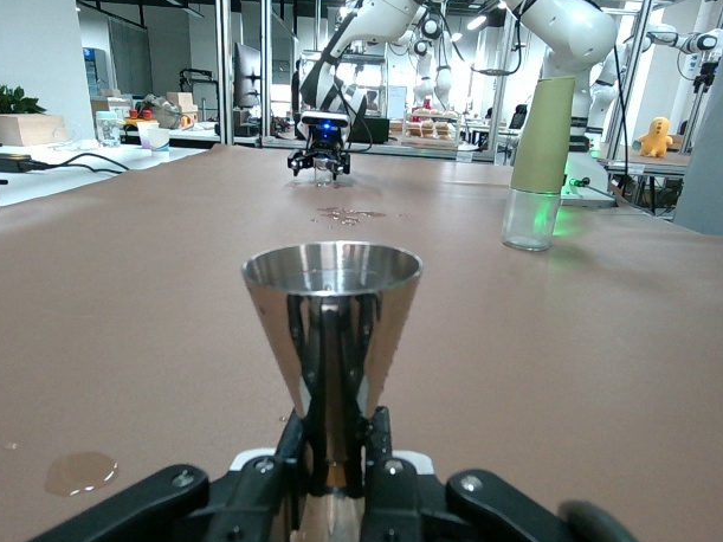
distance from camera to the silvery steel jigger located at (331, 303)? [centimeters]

10.2 cm

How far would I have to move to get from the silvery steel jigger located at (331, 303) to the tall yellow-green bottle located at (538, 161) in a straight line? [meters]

0.595 m

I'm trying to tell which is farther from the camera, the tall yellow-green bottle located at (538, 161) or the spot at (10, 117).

The spot at (10, 117)

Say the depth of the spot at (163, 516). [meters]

0.101 m

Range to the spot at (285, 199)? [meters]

0.891 m

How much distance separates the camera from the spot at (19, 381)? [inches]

11.6 in

